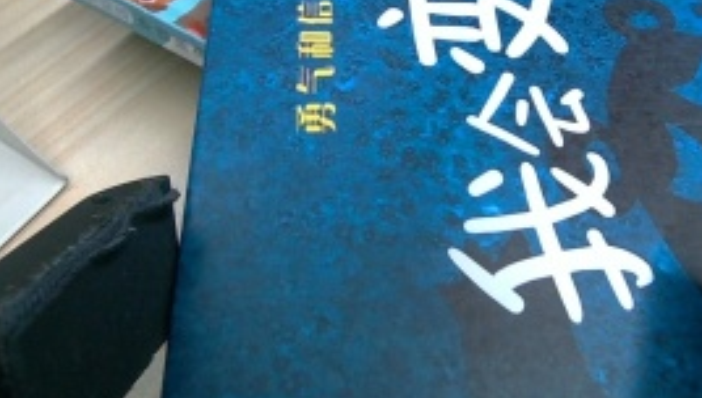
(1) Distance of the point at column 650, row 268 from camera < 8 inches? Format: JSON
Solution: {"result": true}
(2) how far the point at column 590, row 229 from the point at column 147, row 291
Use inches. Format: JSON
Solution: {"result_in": 2.6}
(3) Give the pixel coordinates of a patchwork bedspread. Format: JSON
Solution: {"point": null}
